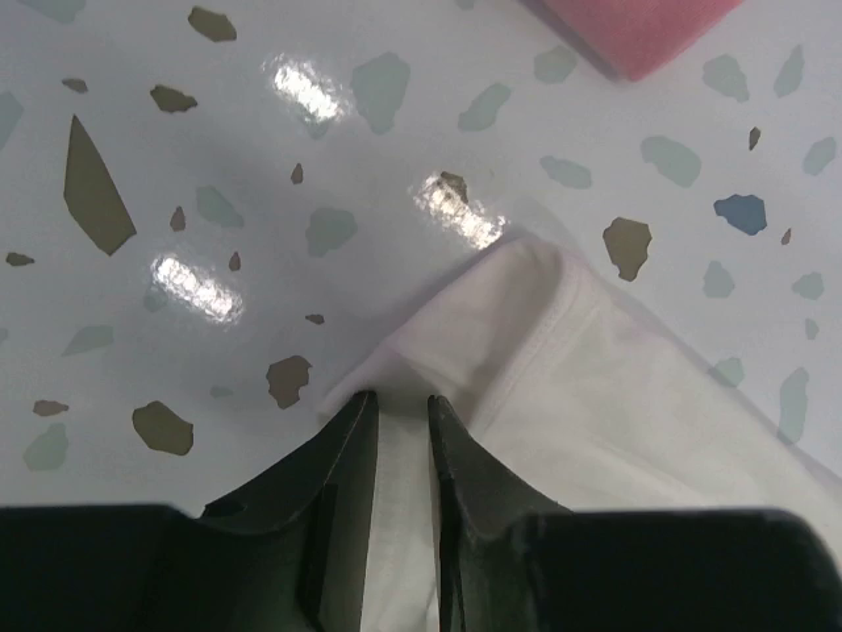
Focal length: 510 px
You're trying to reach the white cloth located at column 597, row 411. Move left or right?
right
